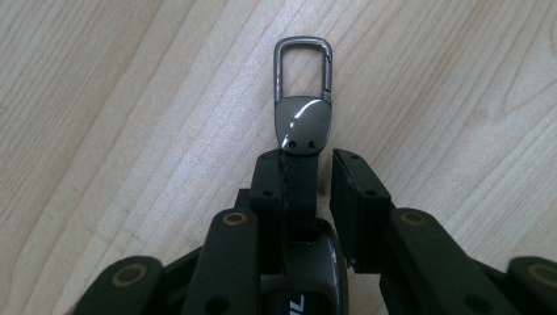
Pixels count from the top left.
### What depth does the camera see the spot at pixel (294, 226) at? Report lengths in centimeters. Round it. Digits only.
9

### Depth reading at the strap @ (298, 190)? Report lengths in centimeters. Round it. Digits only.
9

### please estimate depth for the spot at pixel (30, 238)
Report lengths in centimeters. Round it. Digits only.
12

